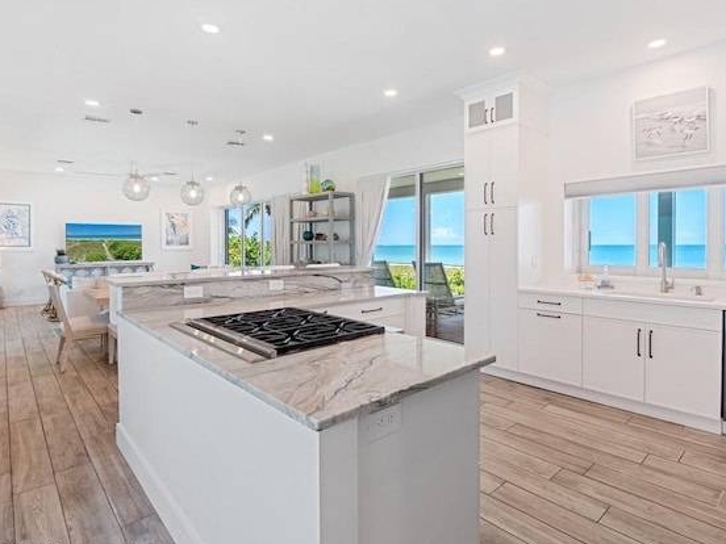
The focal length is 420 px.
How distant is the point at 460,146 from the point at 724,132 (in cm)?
237

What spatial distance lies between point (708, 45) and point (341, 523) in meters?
3.96

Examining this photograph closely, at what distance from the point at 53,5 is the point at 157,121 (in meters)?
2.41

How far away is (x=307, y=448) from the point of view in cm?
109

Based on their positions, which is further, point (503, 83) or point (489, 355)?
point (503, 83)

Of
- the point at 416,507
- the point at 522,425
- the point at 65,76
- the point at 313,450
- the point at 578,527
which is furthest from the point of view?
the point at 65,76

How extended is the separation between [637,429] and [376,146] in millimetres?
4402

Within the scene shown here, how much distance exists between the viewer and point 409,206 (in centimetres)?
546

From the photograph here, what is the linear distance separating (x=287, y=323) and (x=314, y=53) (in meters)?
2.18

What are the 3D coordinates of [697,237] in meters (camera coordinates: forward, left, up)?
(3.22, -2.69, 0.28)

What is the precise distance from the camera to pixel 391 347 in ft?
5.46

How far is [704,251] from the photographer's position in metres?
3.17

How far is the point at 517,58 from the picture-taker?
3.17m

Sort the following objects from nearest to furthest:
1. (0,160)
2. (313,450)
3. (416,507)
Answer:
(313,450) < (416,507) < (0,160)

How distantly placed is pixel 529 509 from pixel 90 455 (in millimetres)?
2504

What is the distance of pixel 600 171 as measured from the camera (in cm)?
357

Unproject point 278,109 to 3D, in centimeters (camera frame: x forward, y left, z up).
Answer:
(444, 91, 175)

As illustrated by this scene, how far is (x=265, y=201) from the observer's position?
8232 mm

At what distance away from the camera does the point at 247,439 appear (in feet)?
4.48

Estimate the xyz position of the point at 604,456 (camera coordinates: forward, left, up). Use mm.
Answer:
(2468, -1443, -1099)

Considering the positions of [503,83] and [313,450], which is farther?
[503,83]

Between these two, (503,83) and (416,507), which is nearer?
(416,507)

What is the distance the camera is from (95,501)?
2163 mm
